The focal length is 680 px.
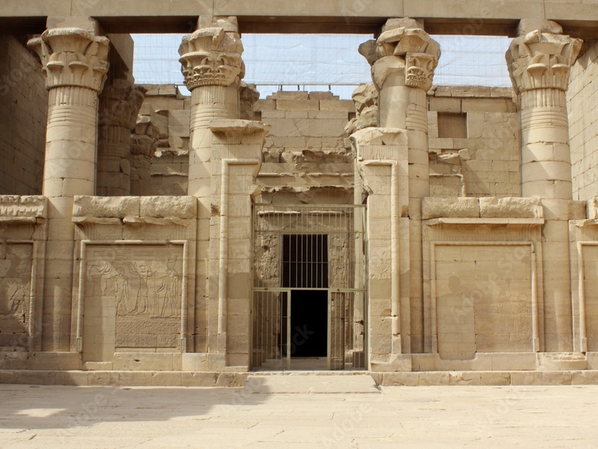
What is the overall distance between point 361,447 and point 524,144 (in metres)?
7.88

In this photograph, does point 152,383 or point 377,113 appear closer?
point 152,383

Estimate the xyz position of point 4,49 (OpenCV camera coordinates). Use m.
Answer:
(-6.11, -3.62, 14.26)

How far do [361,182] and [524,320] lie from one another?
13.4ft

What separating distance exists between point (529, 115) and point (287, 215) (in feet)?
20.0

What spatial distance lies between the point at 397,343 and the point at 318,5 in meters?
6.28

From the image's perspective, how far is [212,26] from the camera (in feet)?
40.9

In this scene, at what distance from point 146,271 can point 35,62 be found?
7.26m

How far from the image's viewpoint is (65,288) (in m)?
11.9

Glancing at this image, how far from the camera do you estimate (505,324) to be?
39.0 ft

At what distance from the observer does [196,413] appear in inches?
337

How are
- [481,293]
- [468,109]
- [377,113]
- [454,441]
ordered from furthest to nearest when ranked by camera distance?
[468,109]
[377,113]
[481,293]
[454,441]

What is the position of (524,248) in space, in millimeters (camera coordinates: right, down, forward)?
(3983, 431, 12075)

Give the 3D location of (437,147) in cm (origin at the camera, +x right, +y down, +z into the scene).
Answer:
(373, -208, 1847)

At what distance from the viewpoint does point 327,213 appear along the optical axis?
630 inches

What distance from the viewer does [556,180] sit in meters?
12.3

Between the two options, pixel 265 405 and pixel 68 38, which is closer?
pixel 265 405

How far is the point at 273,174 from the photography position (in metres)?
17.3

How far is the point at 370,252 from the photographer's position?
1176 cm

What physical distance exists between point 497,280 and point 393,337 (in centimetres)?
217

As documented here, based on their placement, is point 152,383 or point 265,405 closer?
point 265,405

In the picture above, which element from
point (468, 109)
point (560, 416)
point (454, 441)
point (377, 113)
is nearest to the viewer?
point (454, 441)

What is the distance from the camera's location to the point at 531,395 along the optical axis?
33.5 feet
